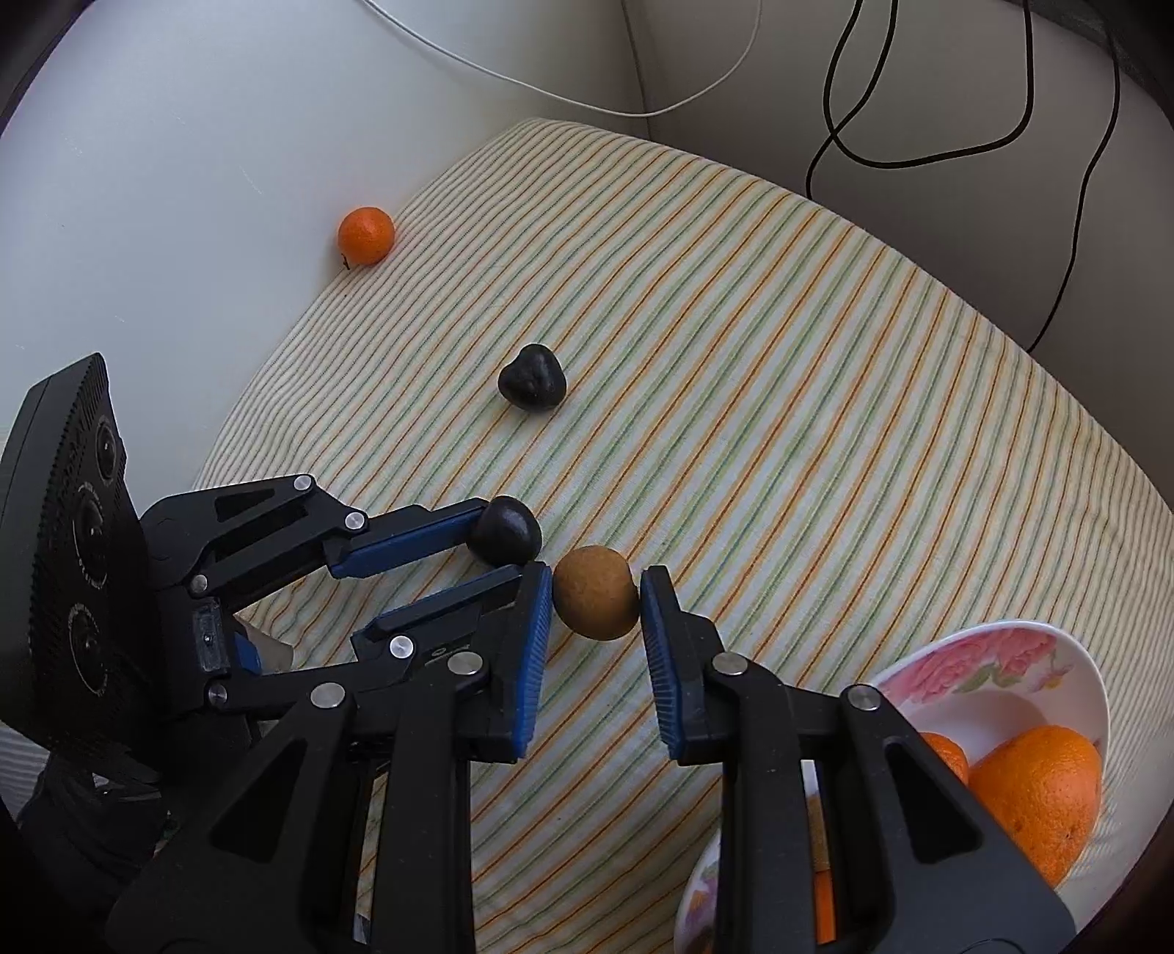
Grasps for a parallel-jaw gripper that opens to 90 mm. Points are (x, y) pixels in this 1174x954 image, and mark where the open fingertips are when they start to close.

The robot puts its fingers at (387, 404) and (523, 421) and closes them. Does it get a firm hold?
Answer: No

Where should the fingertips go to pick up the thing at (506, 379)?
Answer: [[489, 424], [588, 355]]

